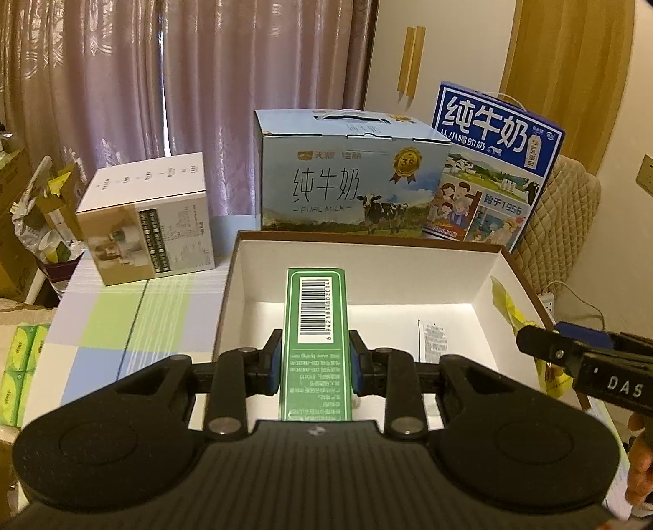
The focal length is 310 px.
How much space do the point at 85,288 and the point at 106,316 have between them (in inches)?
2.97

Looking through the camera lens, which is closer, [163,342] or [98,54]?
[163,342]

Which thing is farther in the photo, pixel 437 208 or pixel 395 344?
pixel 437 208

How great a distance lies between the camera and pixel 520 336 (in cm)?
17.4

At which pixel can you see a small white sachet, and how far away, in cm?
(430, 338), 38.3 cm

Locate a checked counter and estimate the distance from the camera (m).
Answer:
[129,313], 0.358 m

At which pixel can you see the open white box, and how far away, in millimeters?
(367, 284), 396 millimeters

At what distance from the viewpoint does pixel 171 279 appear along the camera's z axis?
1.363 feet

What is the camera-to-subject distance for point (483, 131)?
0.43 m

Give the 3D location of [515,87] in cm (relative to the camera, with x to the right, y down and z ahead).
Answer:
(37.7, -35.0, 46.0)

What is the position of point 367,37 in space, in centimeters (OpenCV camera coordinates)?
(16.7, -89.8, 99.2)

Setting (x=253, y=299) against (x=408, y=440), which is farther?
(x=253, y=299)

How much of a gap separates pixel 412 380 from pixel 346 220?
386 millimetres

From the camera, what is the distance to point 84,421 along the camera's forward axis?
48 millimetres

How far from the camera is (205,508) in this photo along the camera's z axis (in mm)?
37

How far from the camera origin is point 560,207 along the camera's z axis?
622mm

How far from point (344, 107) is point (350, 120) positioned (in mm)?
943

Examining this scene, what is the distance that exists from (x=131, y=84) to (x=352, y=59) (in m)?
0.90

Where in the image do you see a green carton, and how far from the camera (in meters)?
(316,338), 0.128 meters

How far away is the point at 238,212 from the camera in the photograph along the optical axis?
1448 millimetres

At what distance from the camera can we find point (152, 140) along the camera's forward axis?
1.07m
